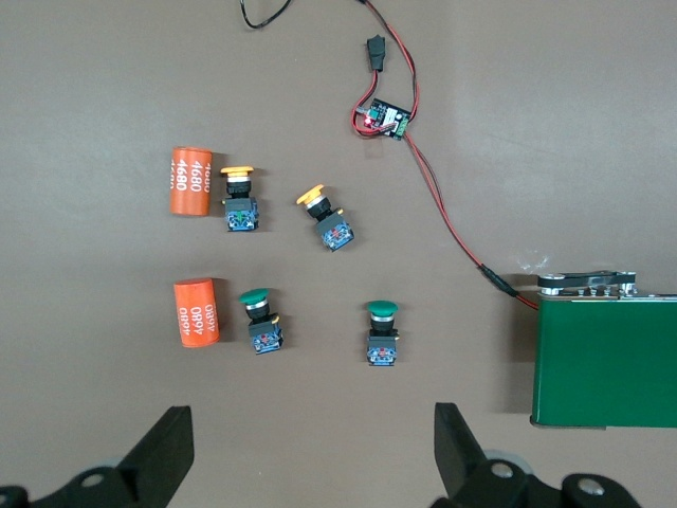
Looking at the point at (174,423) and the point at (420,230), what sits nearer the lens is the point at (174,423).
The straight-line distance between the point at (319,199) and the point at (446,347) is 25 cm.
The distance from the camera to the point at (446,347) is 54 cm.
